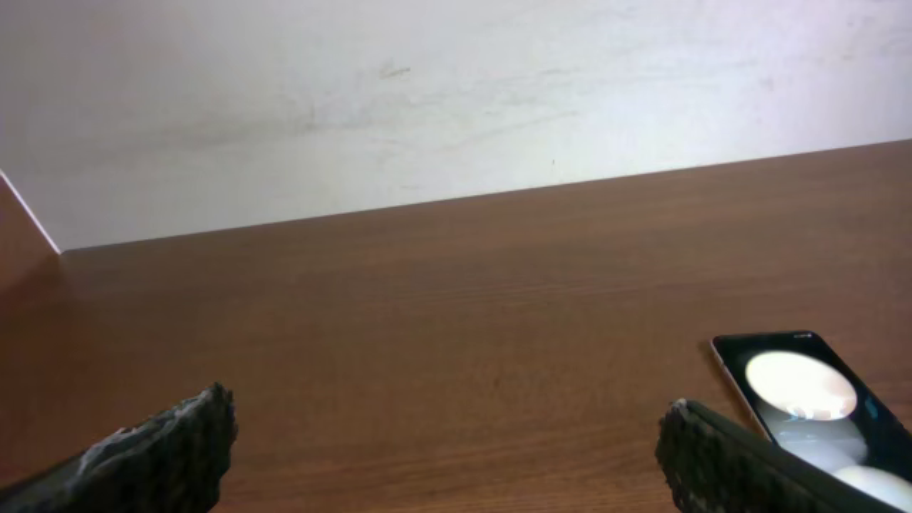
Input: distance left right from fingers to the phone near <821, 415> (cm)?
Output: Right: 21.5 cm
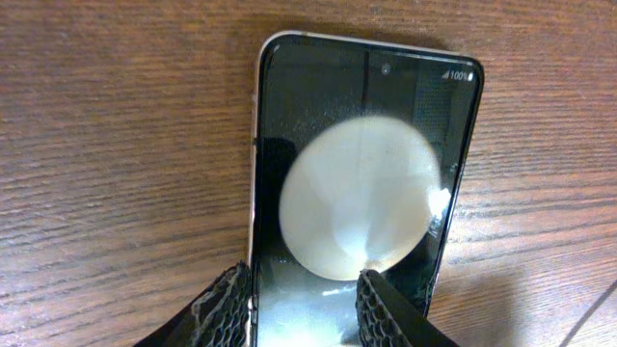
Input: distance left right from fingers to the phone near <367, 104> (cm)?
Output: Right: 1.8 cm
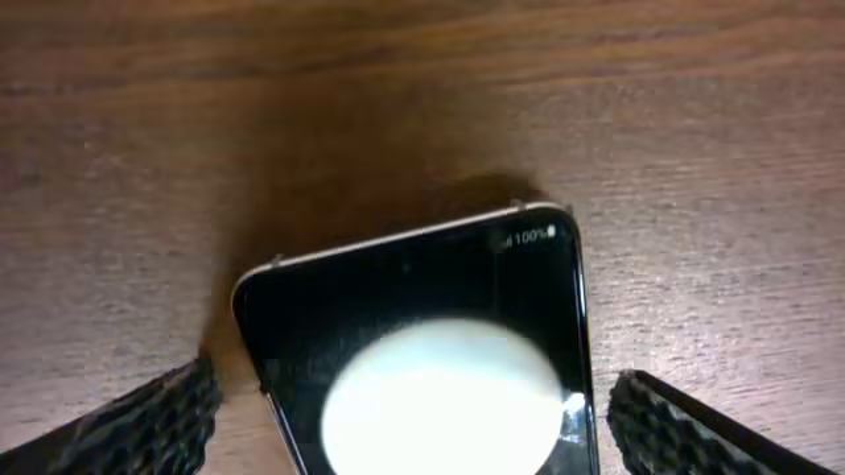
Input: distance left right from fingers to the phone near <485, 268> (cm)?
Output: Right: 1.4 cm
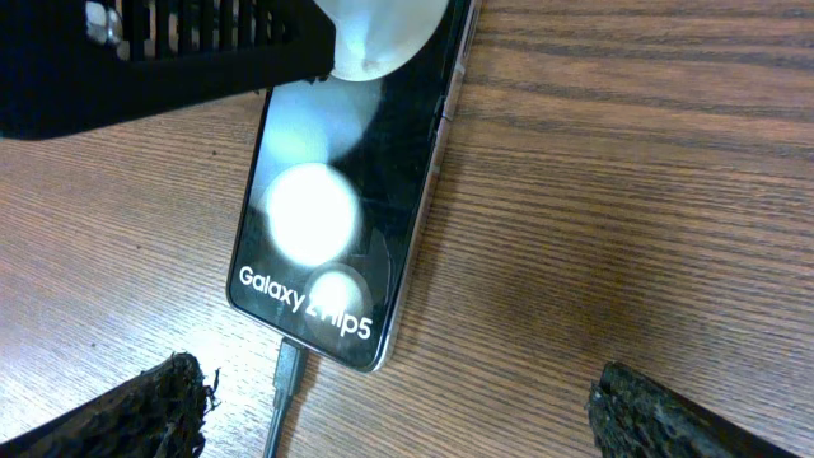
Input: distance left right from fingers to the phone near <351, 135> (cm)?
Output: Left: 1.7 cm
